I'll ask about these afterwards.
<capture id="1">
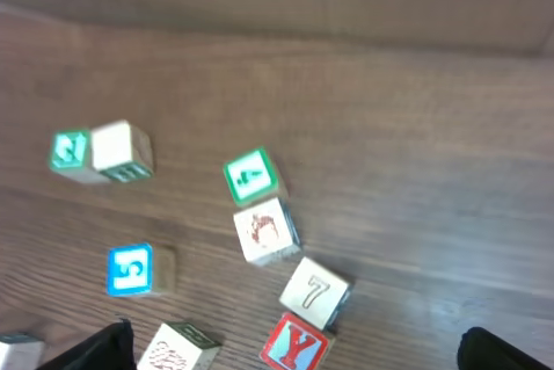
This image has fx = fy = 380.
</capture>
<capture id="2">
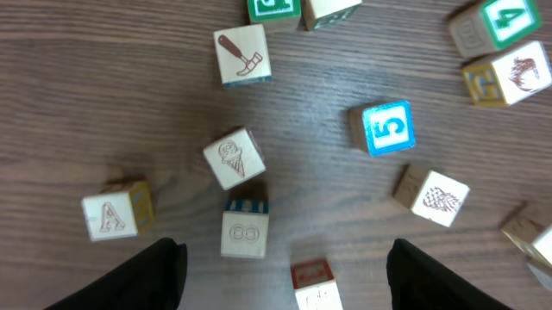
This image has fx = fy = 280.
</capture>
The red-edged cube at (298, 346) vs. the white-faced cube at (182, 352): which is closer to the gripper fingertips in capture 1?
The red-edged cube

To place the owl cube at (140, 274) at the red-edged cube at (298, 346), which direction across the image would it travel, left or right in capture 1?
Right

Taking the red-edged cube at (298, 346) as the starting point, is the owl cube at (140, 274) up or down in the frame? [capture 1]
Up

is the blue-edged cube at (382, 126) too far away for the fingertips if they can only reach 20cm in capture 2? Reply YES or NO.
NO

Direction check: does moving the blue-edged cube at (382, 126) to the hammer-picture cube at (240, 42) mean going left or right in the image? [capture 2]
Left

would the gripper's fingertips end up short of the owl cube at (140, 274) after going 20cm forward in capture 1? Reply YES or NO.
NO

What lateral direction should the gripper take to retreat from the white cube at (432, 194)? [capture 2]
Left

